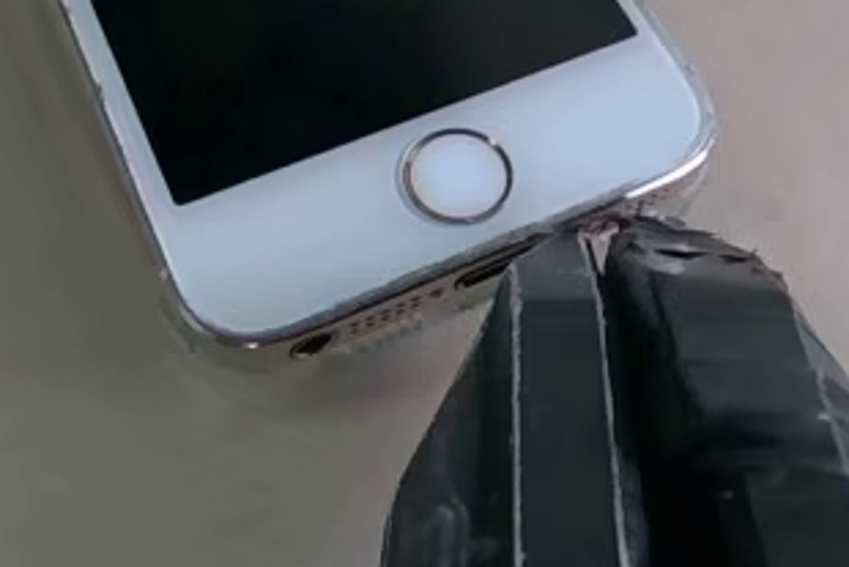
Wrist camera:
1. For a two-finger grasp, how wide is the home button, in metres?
approx. 0.011 m
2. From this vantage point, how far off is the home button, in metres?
approx. 0.109 m
